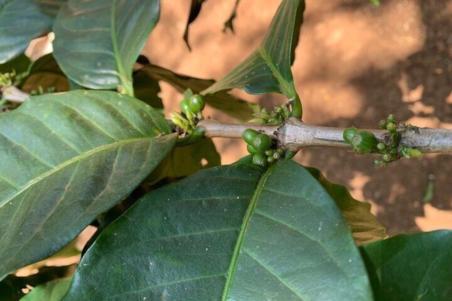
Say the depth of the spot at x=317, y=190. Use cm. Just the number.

18.2

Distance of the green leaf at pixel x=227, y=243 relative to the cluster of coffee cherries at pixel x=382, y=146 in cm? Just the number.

5.3

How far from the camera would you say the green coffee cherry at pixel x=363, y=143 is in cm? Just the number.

18.4

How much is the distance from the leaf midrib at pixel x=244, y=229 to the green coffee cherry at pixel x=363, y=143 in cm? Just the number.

4.2

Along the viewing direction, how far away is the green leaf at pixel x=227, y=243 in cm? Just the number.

18.4

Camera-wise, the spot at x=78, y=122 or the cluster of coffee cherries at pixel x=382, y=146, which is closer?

cluster of coffee cherries at pixel x=382, y=146

